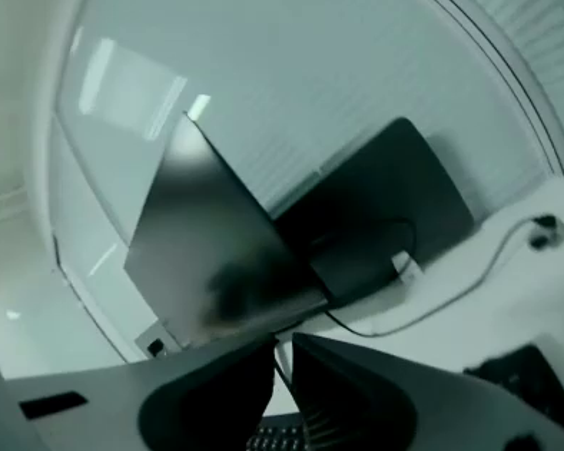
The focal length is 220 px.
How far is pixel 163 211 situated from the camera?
0.399 m

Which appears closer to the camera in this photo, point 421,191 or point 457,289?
point 457,289

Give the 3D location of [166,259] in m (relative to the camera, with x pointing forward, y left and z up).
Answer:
(0.457, 0.264, -0.078)

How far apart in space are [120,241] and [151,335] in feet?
1.932

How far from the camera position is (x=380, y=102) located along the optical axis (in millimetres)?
356

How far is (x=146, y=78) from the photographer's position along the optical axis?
533 millimetres

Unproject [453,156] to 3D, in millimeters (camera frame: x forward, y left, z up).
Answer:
(334, -321, 130)

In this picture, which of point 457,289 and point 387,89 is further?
point 387,89

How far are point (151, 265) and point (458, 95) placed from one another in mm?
782

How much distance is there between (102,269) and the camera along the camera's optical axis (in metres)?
1.132

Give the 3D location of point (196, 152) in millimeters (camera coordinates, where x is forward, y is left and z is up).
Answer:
(309, 130, 112)

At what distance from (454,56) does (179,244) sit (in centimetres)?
63.9

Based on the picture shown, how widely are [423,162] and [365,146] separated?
0.098 metres

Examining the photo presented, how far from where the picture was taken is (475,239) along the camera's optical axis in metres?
0.308

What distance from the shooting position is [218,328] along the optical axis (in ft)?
1.473

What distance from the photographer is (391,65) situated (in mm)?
323

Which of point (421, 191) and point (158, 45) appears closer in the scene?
point (421, 191)

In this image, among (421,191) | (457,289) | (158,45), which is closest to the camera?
(457,289)

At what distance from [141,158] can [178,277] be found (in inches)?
18.57

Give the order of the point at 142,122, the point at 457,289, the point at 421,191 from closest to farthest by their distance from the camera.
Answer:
the point at 457,289 → the point at 421,191 → the point at 142,122

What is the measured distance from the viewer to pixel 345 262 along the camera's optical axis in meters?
0.418

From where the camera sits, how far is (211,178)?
1.024ft

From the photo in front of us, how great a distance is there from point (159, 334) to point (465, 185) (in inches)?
53.57
